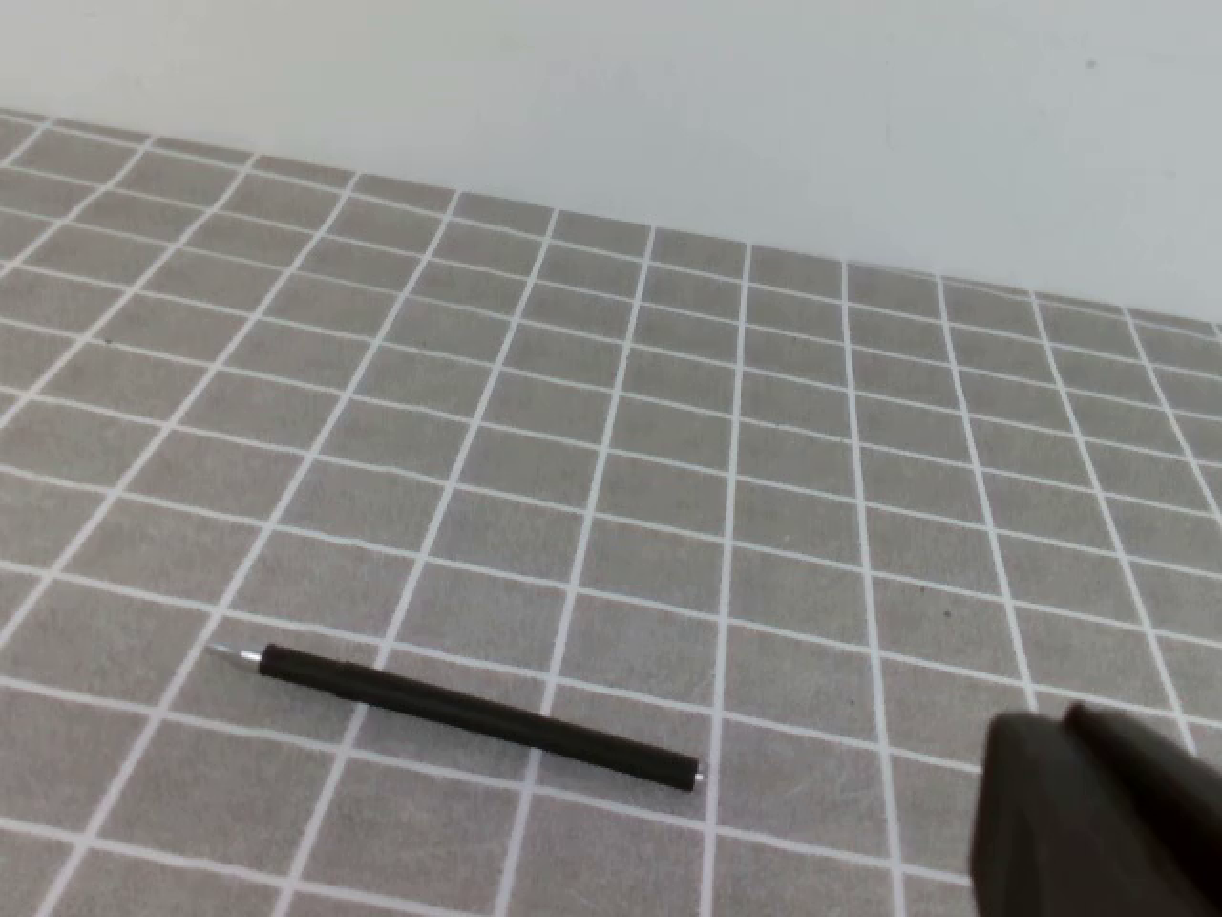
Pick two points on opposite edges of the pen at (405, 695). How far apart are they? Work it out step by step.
Actual size ~ 15.9 cm
Endpoints: (213, 644), (701, 775)
Size in the image = sqrt((701 - 213)**2 + (775 - 644)**2) = 505 px
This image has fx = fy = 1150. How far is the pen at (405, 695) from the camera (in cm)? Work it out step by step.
Distance from the camera = focal length * actual size / size in the image = 1150 * 15.9 / 505 = 36.2 cm
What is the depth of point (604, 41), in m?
0.589
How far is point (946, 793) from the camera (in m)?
0.383
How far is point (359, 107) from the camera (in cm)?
61.7
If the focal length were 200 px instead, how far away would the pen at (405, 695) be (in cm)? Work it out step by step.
Distance from the camera = focal length * actual size / size in the image = 200 * 15.9 / 505 = 6.3 cm
